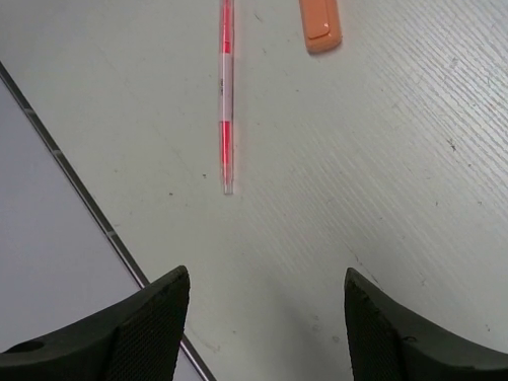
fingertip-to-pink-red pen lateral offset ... 3.7 cm to the left
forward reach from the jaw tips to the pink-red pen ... 19.7 cm
